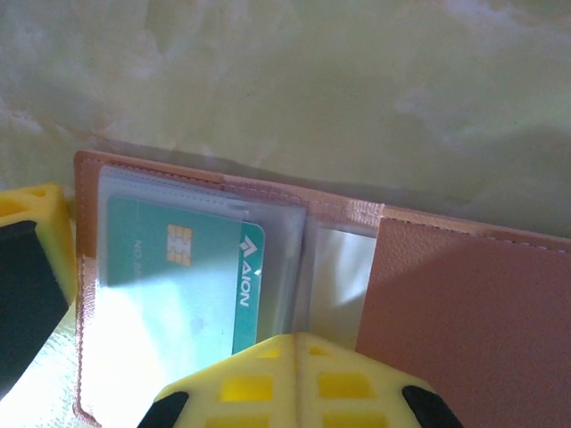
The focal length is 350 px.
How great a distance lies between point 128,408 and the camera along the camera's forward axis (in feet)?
0.417

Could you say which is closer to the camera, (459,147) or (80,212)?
(459,147)

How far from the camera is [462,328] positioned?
0.080 meters

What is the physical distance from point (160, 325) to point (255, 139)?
67 mm

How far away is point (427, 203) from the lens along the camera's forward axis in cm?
8.1

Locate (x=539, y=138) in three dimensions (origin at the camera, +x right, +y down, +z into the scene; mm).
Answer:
(52, -16, 71)

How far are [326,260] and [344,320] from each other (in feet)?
0.055

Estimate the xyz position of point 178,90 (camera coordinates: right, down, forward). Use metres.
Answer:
(-0.033, -0.037, 0.104)

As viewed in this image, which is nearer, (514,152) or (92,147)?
(514,152)

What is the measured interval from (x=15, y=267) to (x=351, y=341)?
0.297 feet

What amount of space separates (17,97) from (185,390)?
13.5 cm

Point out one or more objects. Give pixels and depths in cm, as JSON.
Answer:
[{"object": "holder", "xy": [445, 304], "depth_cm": 8.1}]

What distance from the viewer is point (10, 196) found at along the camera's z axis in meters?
0.104

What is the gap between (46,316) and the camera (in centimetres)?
10.5

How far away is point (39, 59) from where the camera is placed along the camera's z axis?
0.411ft

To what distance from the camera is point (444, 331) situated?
8.2 cm

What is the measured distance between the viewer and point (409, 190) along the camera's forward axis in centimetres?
8.2

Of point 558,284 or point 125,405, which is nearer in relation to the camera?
point 558,284
